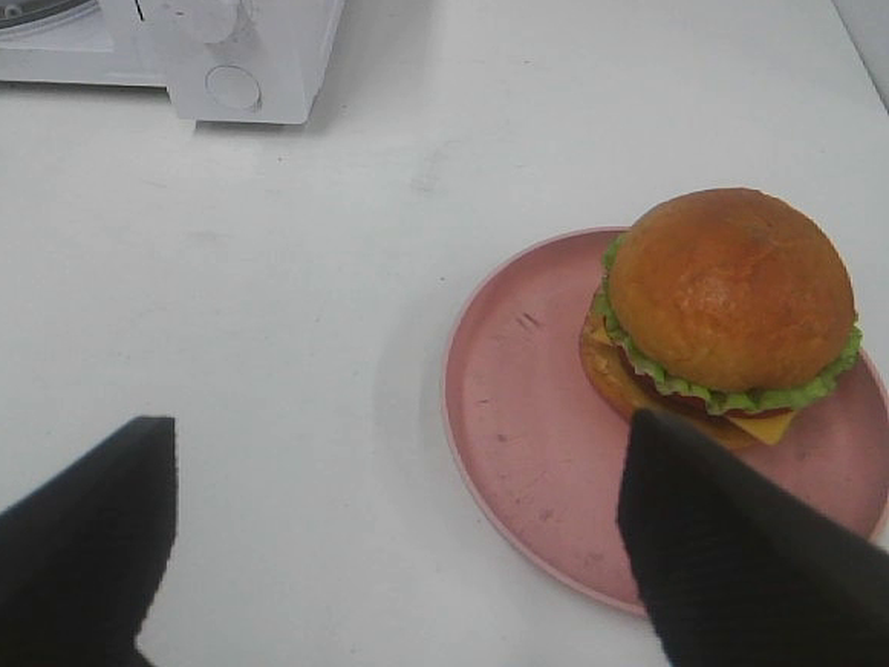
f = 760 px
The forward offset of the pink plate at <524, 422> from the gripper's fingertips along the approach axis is 234 millimetres.
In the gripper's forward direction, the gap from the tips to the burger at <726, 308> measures 186 millimetres.
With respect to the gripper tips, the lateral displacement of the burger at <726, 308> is 138 millimetres to the right.
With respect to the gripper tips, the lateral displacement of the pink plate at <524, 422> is 68 millimetres to the right.
